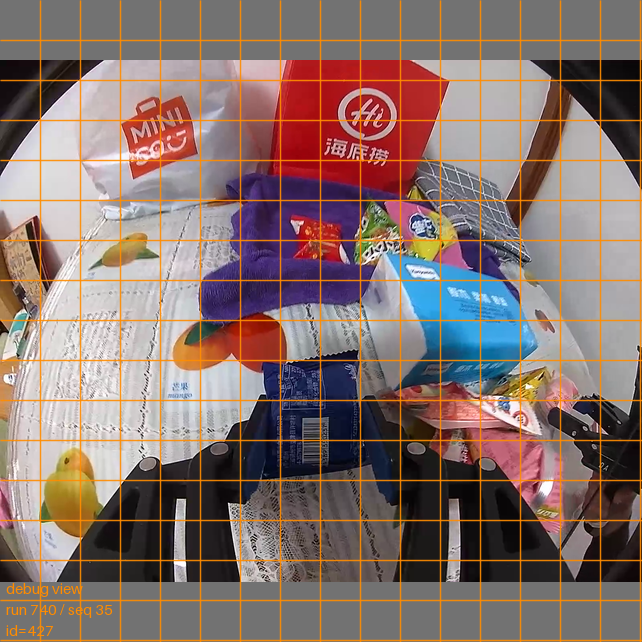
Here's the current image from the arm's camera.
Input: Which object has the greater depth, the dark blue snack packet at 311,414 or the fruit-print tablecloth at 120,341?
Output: The fruit-print tablecloth.
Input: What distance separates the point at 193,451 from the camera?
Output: 120 mm.
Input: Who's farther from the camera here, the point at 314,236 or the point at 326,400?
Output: The point at 314,236.
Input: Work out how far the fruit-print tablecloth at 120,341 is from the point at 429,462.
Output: 206 mm.
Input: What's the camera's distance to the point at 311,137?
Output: 250 mm.
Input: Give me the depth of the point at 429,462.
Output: 69 mm.
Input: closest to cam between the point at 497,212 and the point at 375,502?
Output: The point at 375,502.
